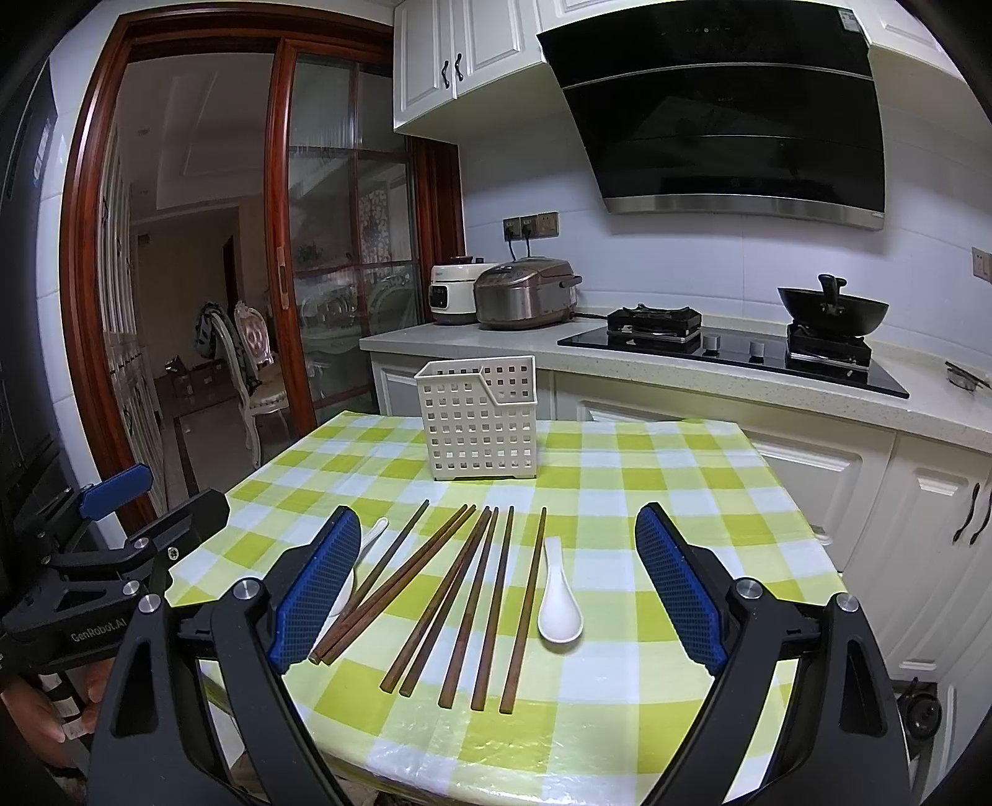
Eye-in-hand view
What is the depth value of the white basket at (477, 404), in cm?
46.7 centimeters
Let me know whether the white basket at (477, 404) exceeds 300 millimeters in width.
no
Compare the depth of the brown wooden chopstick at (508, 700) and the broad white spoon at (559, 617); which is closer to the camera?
the brown wooden chopstick
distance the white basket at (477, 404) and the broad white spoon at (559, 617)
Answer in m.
0.272 meters
